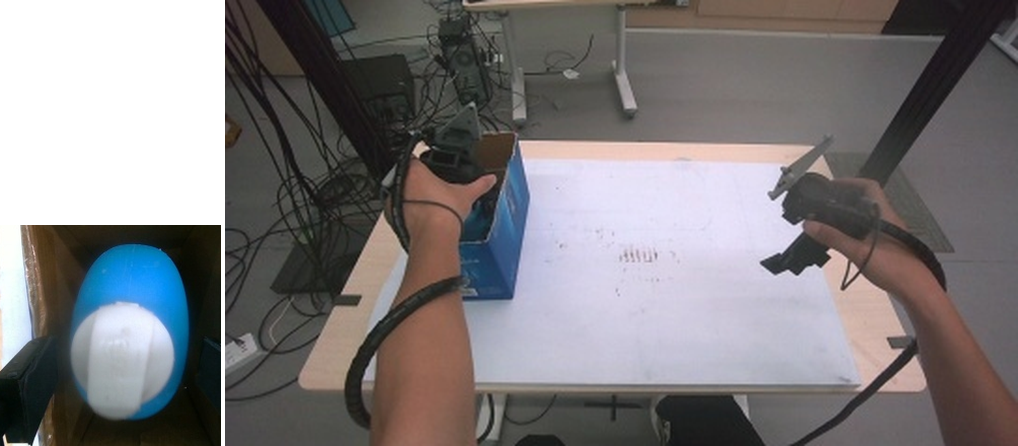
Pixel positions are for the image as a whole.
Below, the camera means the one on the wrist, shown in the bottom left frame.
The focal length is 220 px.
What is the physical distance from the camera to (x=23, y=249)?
0.339 feet

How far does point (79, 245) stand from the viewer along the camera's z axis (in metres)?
0.172

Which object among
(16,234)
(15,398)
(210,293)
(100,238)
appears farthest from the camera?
(16,234)

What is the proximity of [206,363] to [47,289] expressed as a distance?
83mm

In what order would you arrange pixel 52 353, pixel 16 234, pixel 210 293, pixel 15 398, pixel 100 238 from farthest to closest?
1. pixel 16 234
2. pixel 100 238
3. pixel 210 293
4. pixel 52 353
5. pixel 15 398

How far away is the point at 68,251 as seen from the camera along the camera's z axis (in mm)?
149

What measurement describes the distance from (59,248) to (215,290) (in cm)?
9.5

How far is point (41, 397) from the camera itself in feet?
0.250

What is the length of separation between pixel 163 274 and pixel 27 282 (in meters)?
0.064

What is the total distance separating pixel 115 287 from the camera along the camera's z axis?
0.077 m

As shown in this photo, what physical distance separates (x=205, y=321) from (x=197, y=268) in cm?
4.6

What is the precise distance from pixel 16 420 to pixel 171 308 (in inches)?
2.46

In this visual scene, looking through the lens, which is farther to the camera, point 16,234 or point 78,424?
point 16,234

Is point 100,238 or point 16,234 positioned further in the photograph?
point 16,234

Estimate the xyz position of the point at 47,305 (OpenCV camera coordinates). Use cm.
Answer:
(-3.3, -1.5, 11.3)

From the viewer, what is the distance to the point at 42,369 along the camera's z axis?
0.253 feet

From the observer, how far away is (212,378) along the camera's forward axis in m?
0.085

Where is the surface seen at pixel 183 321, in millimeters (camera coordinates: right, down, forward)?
(27, -5, 82)

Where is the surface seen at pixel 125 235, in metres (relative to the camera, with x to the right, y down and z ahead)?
(0.012, -0.080, 0.175)

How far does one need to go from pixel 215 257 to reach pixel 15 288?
239 millimetres

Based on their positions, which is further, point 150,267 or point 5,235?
point 5,235

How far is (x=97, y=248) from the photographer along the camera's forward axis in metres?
0.193

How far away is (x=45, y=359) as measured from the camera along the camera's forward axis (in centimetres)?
8.0
